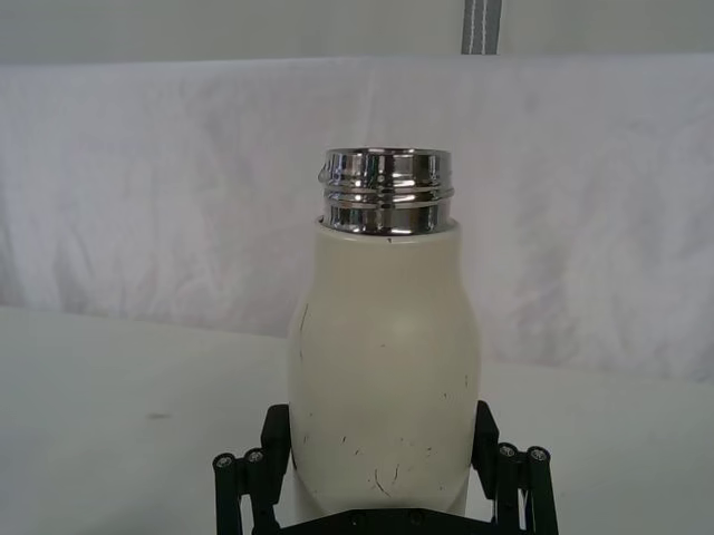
[request] For this image, determine the depth of the point at 177,100. In cm, please. Just the number.
[reply] 52.1
[request] What distance is the point at 529,360 from the camera at? In cm, please. Just the number.
[reply] 52.4
[request] Which is closest to the camera between the point at 123,178 and the point at 552,176?
[reply] point at 552,176
[request] The point at 278,28 or the point at 422,405, farther from camera?
[reply] point at 278,28
